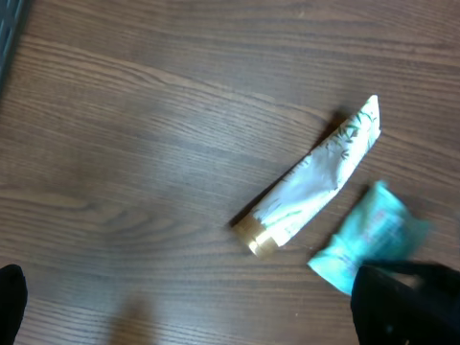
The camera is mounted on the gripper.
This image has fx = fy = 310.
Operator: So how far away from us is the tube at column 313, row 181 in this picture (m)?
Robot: 0.337
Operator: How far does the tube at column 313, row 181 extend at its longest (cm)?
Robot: 19.6
